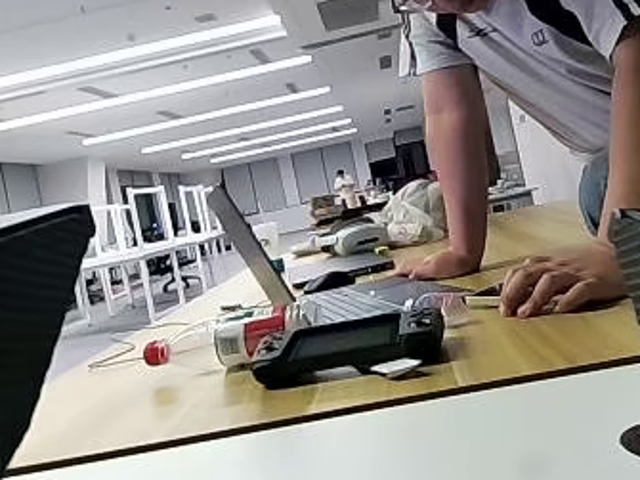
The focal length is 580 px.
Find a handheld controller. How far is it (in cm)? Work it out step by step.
Location: (377, 339)
Endpoints: (253, 362), (442, 331)
Size in pixels = √((442 - 253)² + (362 - 331)²) = 192 px
True size ≈ 19.5 cm
Depth = focal length · true size / size in pixels = 580 · 19.5 / 192 = 58.9 cm
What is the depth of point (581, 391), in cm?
42.5
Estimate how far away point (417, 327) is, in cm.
57.9
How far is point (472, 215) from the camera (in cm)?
101.2
